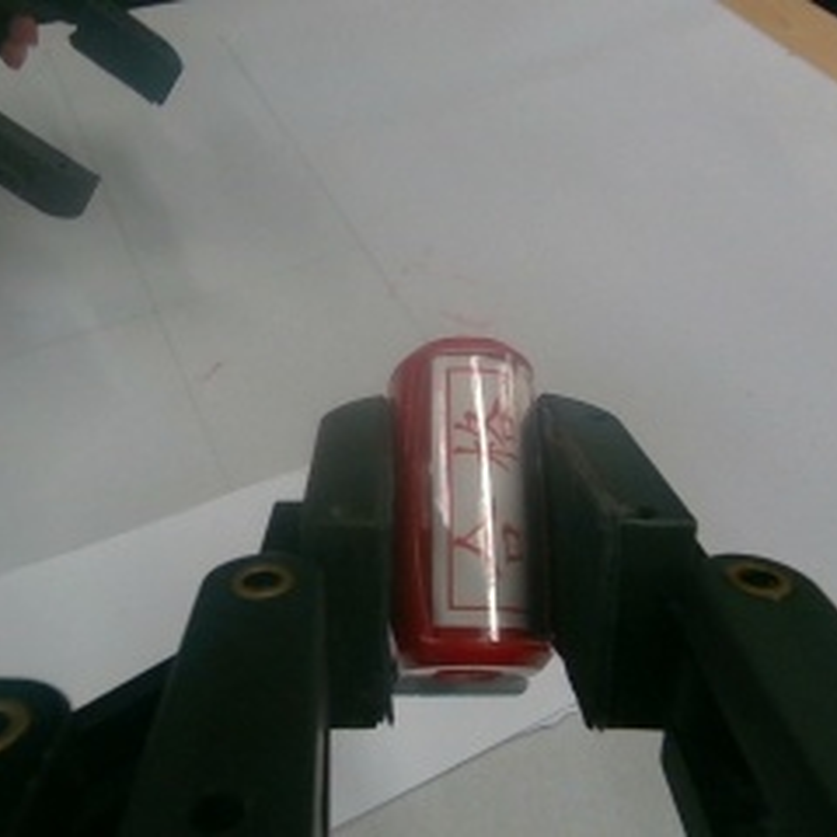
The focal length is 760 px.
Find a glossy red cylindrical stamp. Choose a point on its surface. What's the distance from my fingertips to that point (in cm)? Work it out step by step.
Where the fingertips would meet: pixel (456, 461), depth ≈ 11.2 cm
Glossy red cylindrical stamp: pixel (462, 392), depth ≈ 9.7 cm
Forward = object depth - fingertip depth = 9.7 - 11.2 = -1.5 cm
Right of the fingertips ≈ 0.0 cm
Down from the fingertips ≈ -1.0 cm
Straight-line distance = sqrt(forward^2 + right^2 + down^2) = sqrt((-1.5)^2 + 0.0^2 + (-1.0)^2) = 1.8 cm
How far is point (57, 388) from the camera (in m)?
0.278
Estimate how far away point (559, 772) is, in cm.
20.5
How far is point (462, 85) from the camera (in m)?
0.405
